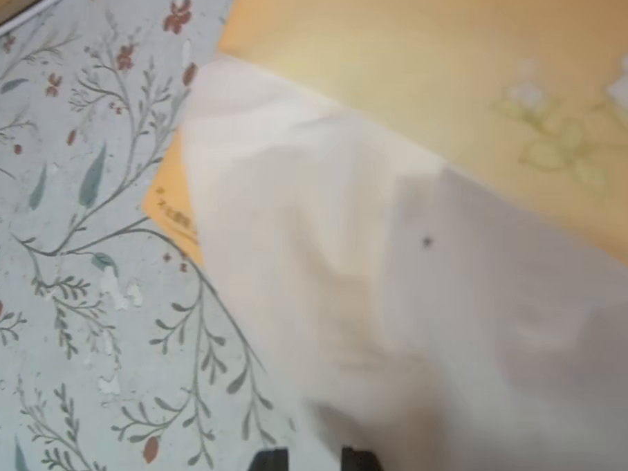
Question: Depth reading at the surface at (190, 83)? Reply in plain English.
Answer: The surface at (190, 83) sits about 20.4 cm away.

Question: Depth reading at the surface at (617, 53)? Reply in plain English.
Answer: The surface at (617, 53) sits about 8.7 cm away.

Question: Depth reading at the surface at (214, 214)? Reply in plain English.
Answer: The surface at (214, 214) sits about 12.1 cm away.

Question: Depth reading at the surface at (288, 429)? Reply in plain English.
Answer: The surface at (288, 429) sits about 16.5 cm away.

